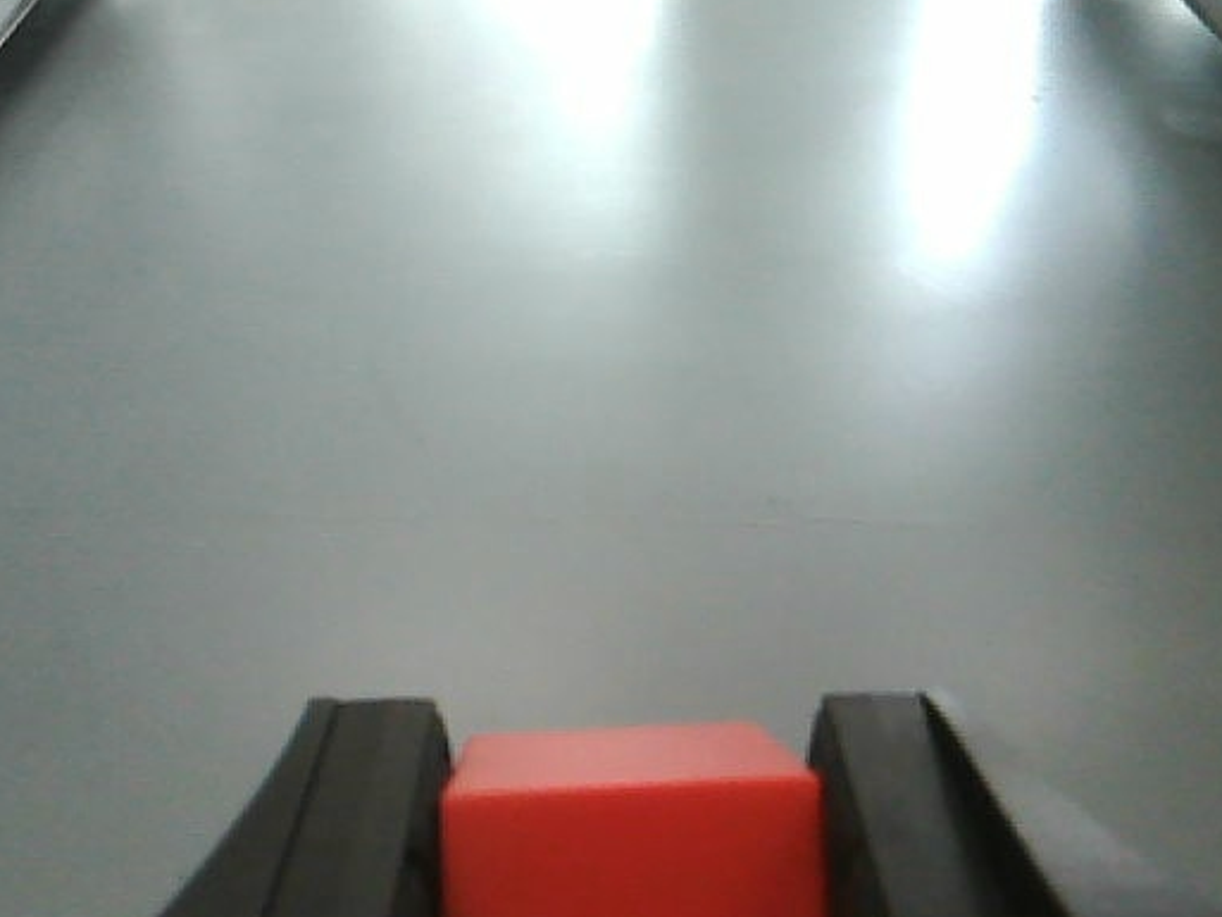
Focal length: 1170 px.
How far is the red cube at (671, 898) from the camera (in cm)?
10.2
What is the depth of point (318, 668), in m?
1.343
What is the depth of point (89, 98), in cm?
239.7
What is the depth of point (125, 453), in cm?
161.0
